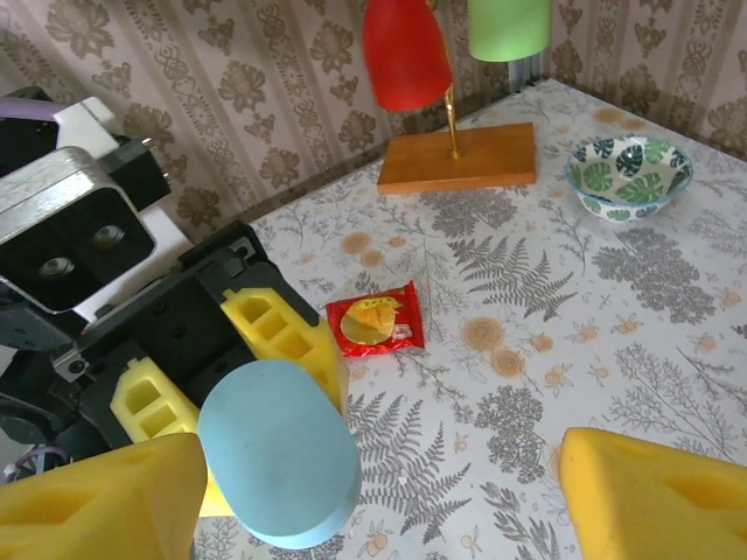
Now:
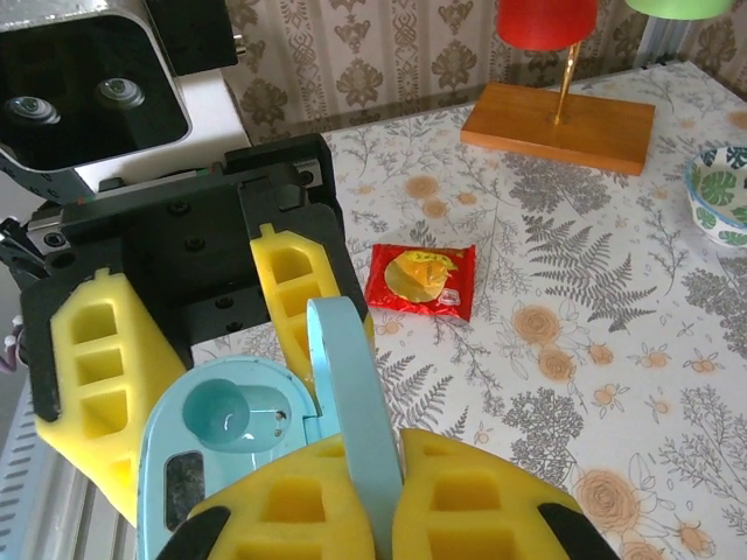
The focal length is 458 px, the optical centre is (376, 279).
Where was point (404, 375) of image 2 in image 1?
[380, 411]
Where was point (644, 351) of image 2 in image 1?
[577, 329]
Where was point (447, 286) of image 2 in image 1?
[397, 322]
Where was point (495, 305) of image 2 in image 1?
[443, 327]
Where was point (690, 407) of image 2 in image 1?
[625, 365]
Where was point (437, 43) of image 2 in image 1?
[337, 117]
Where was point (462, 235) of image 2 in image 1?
[401, 274]
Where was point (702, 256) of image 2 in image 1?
[602, 235]
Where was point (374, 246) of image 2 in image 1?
[326, 306]
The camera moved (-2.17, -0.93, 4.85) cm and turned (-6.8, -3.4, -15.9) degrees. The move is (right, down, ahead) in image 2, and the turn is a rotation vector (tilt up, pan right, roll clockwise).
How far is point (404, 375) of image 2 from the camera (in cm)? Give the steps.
Match in image 1: (380, 411)
Lens distortion: small
With the camera's turn undone = (380, 411) rotated by (6.8, 3.4, 15.9) degrees = (378, 354)
Disparity in x = 378 - 404 = -26 px
Pixels from centre = 378 - 376 = 2 px
Depth = (focal length · move right - pixels from centre · move ahead) / disparity = (458 · (-2.17) - 2 · 4.85) / (-26) = (-993.86 - 9.7) / (-26) = -1003.56 / (-26) = 38.6 cm
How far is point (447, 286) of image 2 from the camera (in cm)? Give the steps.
Match in image 1: (397, 322)
Lens distortion: small
With the camera's turn undone = (397, 322) rotated by (6.8, 3.4, 15.9) degrees = (419, 276)
Disparity in x = 419 - 447 = -28 px
Pixels from centre = 419 - 376 = 43 px
Depth = (focal length · move right - pixels from centre · move ahead) / disparity = (458 · (-2.17) - 43 · 4.85) / (-28) = (-993.86 - 208.55) / (-28) = -1202.41 / (-28) = 42.9 cm
